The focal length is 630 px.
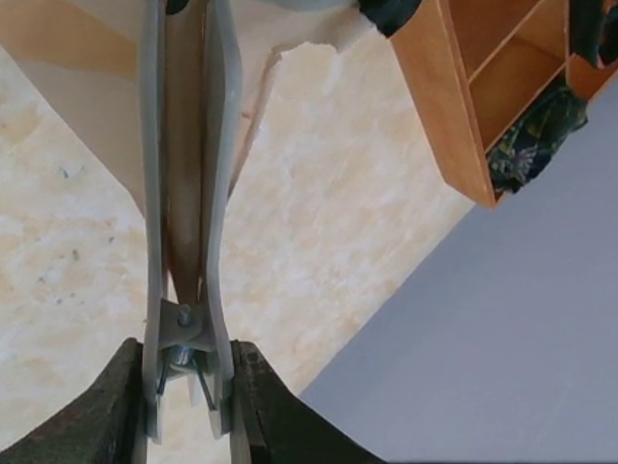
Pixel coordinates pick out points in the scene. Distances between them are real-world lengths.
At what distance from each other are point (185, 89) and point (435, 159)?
42.1 cm

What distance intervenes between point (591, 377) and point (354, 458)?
23.59 inches

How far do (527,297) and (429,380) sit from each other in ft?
0.413

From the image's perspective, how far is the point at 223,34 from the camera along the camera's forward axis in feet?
0.345

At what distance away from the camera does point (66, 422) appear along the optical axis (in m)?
0.087

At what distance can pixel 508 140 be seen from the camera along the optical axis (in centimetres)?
46.8

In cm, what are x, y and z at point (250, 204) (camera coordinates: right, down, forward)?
(-3.7, -1.7, 38.7)

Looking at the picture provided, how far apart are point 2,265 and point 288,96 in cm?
17.7

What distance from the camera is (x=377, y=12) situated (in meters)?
0.117

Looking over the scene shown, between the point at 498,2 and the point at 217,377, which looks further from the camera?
the point at 498,2

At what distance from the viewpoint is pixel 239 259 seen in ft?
1.341

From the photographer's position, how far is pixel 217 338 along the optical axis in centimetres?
11.8

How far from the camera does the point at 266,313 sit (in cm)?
47.5

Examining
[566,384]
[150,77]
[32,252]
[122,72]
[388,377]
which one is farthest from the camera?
[388,377]

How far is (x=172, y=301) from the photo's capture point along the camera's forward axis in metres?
0.131

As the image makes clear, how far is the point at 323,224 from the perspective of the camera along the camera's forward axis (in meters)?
0.459

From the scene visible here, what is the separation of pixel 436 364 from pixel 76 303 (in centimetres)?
43.0

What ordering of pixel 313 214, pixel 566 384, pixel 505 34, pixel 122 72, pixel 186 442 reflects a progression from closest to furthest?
pixel 122 72, pixel 505 34, pixel 313 214, pixel 186 442, pixel 566 384

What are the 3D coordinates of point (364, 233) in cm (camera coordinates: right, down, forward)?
(4.2, 0.2, 50.9)

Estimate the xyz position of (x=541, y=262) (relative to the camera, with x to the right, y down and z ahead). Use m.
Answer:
(0.229, 0.032, 0.667)

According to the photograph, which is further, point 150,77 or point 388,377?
point 388,377

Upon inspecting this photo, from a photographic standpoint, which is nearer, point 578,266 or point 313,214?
point 313,214

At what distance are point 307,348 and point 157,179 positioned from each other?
462mm
